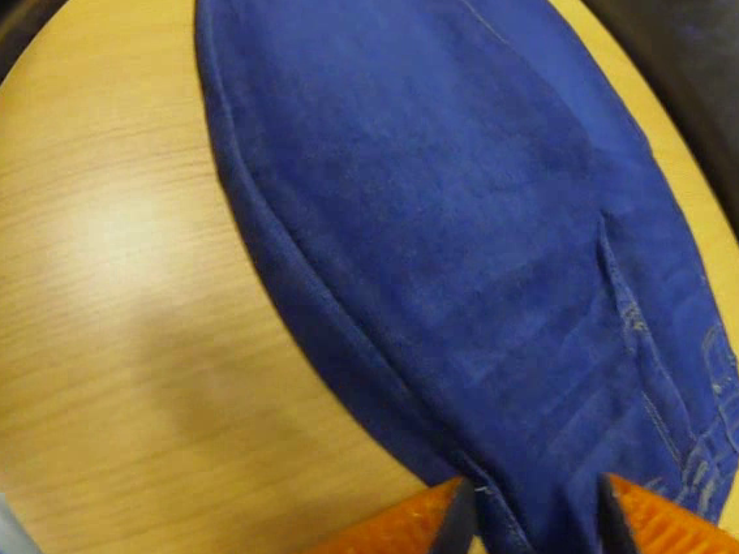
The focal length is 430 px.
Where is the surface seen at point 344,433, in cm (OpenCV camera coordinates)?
(-1.1, 5.5, 12.6)

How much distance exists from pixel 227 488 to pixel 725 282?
52.9cm

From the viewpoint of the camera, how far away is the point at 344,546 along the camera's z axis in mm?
87

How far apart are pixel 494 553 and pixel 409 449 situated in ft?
0.200

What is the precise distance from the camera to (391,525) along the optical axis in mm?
97

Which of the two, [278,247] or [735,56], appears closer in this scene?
[278,247]

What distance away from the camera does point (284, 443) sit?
0.384 feet

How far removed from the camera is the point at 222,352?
0.120 metres

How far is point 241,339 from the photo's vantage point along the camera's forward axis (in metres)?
0.125

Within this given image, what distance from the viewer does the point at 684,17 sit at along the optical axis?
38.0cm

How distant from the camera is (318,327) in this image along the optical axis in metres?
0.132

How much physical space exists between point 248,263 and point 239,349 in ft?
0.101

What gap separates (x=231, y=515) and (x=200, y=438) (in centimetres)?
2.6

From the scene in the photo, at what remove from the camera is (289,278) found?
133 millimetres

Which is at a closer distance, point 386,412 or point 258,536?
point 258,536

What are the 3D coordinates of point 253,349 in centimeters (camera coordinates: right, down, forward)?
(-3.7, 2.4, 12.5)

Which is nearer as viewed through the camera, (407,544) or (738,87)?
(407,544)

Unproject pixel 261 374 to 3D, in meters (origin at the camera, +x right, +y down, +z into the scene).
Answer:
(-0.035, 0.032, 0.123)

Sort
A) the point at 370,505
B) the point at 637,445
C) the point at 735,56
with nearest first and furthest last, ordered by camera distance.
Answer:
the point at 370,505 < the point at 637,445 < the point at 735,56

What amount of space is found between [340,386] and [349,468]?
30 millimetres

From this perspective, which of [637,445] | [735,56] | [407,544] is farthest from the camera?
[735,56]

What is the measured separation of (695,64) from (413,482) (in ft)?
2.278

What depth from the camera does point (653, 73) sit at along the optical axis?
0.472 metres
